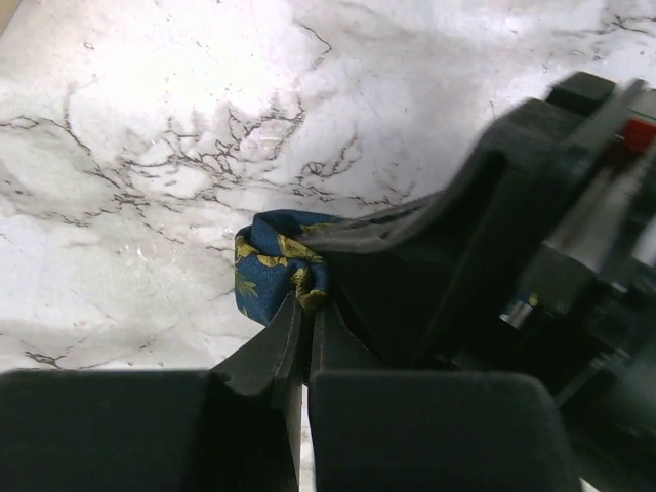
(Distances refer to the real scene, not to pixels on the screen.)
The spot at pixel <239, 49> and the spot at pixel <66, 205>: distance?
Roughly 9.9 cm.

If I'm looking through this camera, how far away is the spot at pixel <239, 49>?
Roughly 15.6 cm.

What distance is the spot at pixel <66, 205> from the camera at?
Roughly 17.0 cm.

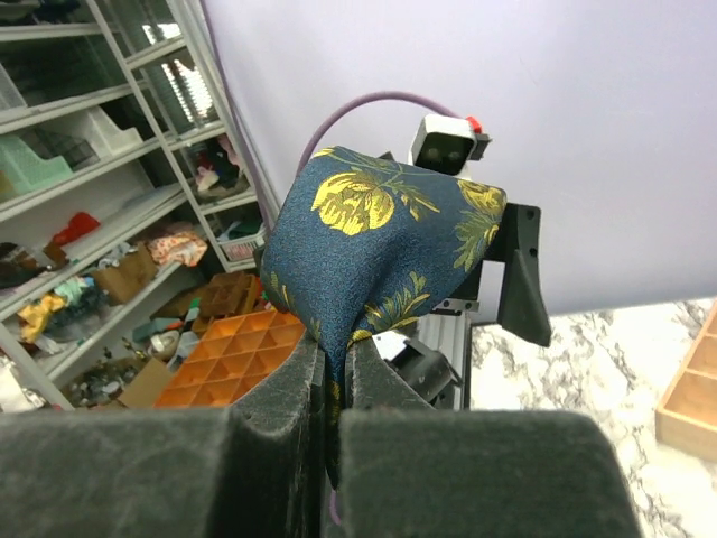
The spot at pixel <39, 214> and the spot at pixel <50, 265>: distance?
Roughly 41.7 cm.

If I'm looking through this camera, how far away is the spot at pixel <15, 303>?
Roughly 159.5 cm.

What distance is the spot at pixel <170, 239> from the camera at?
Roughly 236.5 cm.

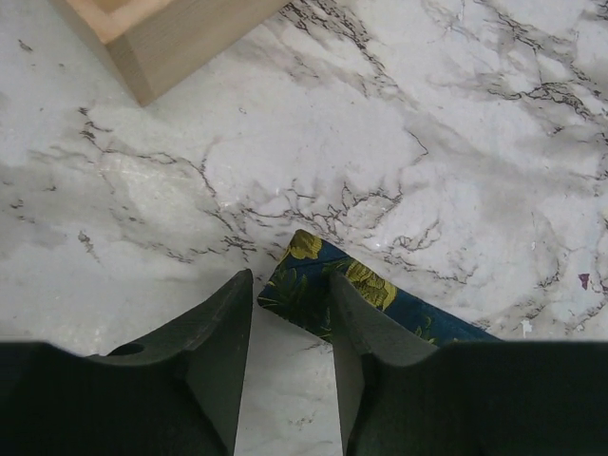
The spot at pixel <478, 319> and the spot at pixel <388, 108>: distance?
Roughly 11.7 cm.

If I'm looking through this camera, how far away is the spot at pixel <388, 108>?
Roughly 18.5 cm.

What distance is the spot at pixel <0, 298> from the camera at?
Roughly 14.6 cm.

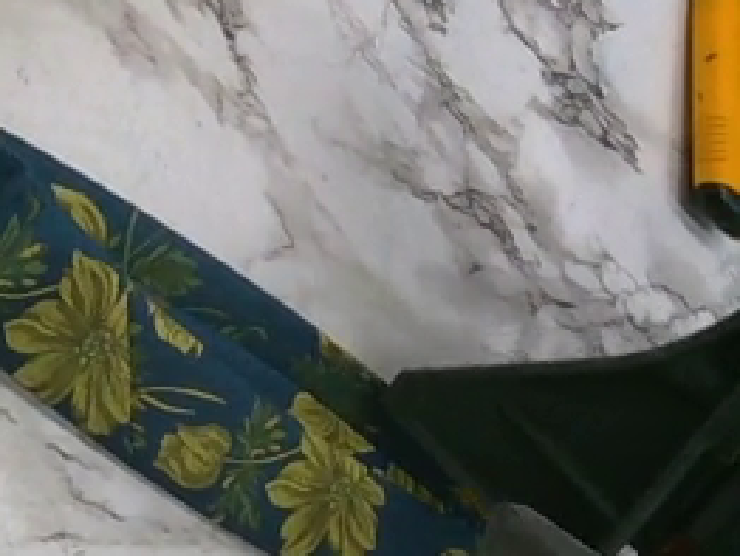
The spot at pixel <295, 221> and the spot at pixel <136, 320>: distance?
Roughly 7.5 cm.

If I'm looking through this camera, how far away is the spot at pixel <272, 156>?
Roughly 32.4 cm.

What distance is the spot at pixel <12, 88> from the camera at?
Roughly 26.6 cm.

